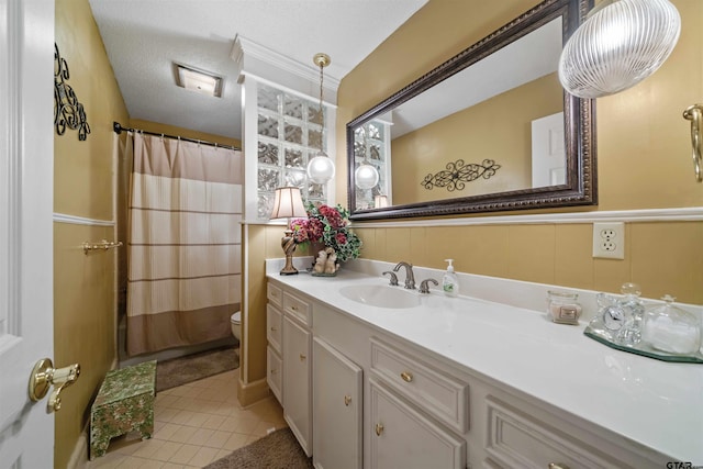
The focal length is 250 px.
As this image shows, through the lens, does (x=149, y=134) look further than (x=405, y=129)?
Yes

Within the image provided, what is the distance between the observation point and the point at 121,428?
130cm

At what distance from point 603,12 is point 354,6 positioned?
1191mm

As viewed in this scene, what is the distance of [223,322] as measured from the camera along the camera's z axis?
2.43 m

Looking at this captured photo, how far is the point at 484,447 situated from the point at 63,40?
1.98 m

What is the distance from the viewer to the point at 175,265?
2.24m

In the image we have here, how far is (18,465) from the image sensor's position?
0.38m

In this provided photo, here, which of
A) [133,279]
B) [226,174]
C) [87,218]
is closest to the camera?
[87,218]

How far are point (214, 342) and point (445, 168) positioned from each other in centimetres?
257

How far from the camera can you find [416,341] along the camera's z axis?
64 centimetres

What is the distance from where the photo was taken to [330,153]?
1.96 metres

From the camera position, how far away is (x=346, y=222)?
1751 mm

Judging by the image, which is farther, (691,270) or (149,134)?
(149,134)

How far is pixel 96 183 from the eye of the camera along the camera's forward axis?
4.77ft

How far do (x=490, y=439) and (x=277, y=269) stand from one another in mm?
1450

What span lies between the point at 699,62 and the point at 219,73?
7.83 ft

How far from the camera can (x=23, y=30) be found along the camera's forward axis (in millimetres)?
403

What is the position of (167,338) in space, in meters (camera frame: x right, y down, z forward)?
(-1.59, 0.90, 2.17)

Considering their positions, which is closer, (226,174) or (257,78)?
(257,78)

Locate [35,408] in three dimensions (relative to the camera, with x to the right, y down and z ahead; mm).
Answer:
(-535, 294, 425)

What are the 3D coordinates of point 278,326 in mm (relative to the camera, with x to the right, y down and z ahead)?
(-427, 539, 1466)

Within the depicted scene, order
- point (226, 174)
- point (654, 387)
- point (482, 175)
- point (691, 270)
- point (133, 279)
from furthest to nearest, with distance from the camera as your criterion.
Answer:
1. point (226, 174)
2. point (133, 279)
3. point (482, 175)
4. point (691, 270)
5. point (654, 387)

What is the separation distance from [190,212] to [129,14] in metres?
1.38
